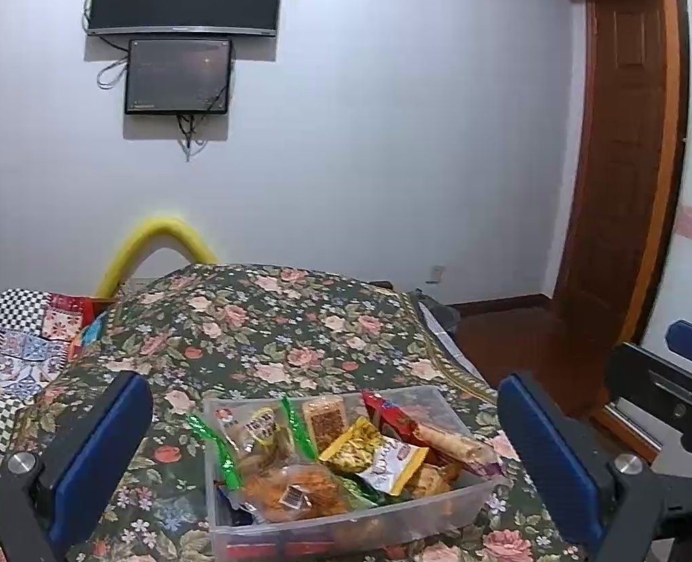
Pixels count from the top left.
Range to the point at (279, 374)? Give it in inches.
25.3 inches.
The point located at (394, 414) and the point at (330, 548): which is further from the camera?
The point located at (394, 414).
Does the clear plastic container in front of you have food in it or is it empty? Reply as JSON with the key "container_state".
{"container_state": "has food in it"}
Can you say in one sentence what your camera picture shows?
My gripper is over a flower-patterned cover with a clear plastic bin of packaged snacks on it, in a room with pale walls and a brown door.
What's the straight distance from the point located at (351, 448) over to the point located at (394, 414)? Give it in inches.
2.2 inches.
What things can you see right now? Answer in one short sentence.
I can see a clear bin of snack packets, a floral cover, a yellow curved object, dark screens on the wall and a wooden door.
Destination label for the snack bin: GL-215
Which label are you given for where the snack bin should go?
The snack bin should go to GL-215.
